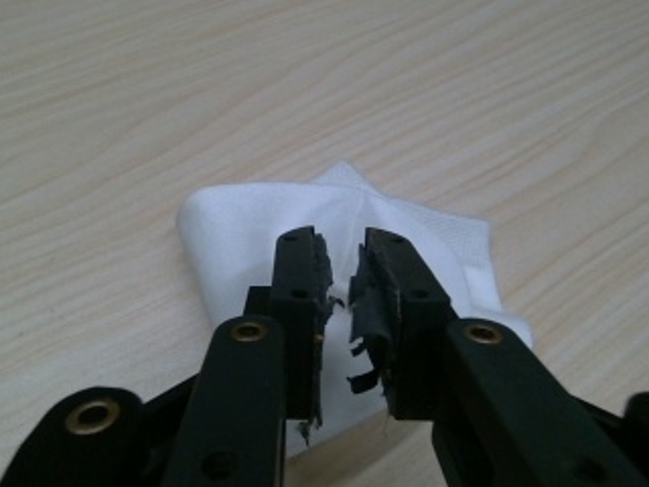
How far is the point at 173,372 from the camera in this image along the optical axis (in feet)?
0.43

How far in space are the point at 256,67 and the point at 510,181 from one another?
0.418ft

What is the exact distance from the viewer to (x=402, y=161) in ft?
0.60

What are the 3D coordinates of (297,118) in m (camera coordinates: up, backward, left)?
(0.055, -0.194, 0.012)

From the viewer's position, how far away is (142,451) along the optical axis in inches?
2.35

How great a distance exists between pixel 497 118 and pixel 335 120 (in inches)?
2.84

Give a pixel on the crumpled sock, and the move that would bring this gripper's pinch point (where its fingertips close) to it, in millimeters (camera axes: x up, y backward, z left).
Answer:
(228,218), offset (15, -10, 31)

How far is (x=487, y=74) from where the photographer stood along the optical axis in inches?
8.51

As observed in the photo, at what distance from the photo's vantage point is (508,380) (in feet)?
0.20

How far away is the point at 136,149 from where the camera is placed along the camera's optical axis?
0.591 ft

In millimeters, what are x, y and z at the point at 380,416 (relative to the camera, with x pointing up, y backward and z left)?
(-50, -128, -16)

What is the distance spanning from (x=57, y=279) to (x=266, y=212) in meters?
0.08

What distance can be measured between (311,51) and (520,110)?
0.338 feet

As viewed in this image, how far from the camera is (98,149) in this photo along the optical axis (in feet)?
0.59

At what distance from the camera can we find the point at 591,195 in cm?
17.7

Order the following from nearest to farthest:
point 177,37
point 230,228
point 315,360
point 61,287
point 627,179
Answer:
point 315,360 < point 230,228 < point 61,287 < point 627,179 < point 177,37

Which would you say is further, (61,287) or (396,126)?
(396,126)

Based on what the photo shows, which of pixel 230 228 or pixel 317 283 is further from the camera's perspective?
pixel 230 228
